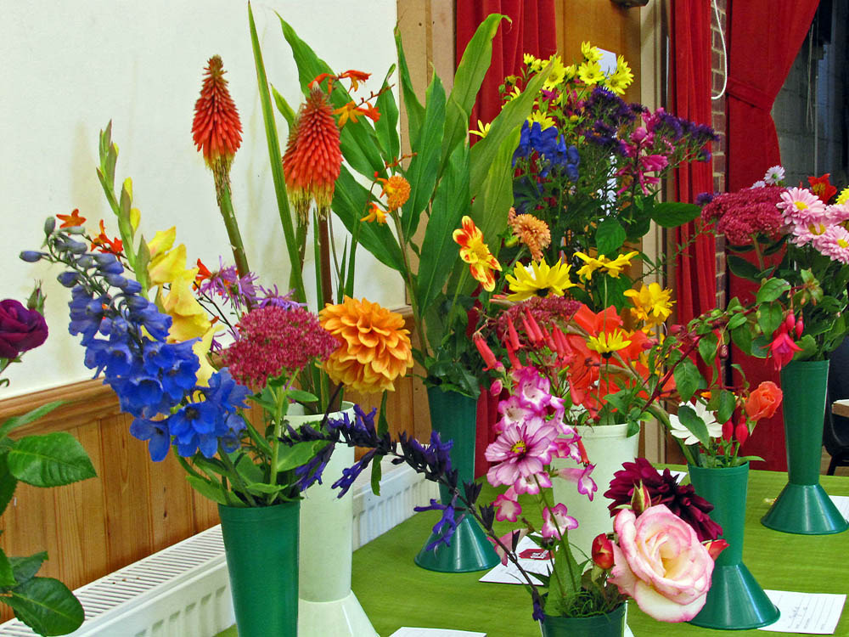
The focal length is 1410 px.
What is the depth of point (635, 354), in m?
1.801
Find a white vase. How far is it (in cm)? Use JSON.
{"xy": [605, 464], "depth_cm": 173.7}
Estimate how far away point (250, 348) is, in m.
1.369
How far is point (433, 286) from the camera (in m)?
1.934
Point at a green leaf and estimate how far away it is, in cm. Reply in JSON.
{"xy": [443, 228], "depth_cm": 192.9}
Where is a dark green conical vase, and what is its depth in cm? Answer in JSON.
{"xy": [463, 459], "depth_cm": 191.1}
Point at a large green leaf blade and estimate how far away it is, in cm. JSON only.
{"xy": [424, 158], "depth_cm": 195.4}
